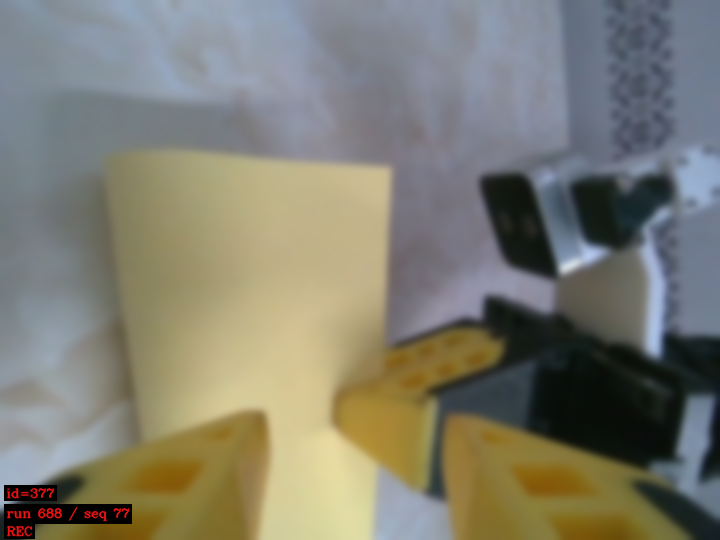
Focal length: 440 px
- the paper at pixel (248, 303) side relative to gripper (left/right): left
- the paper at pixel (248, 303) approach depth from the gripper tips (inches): 1.8
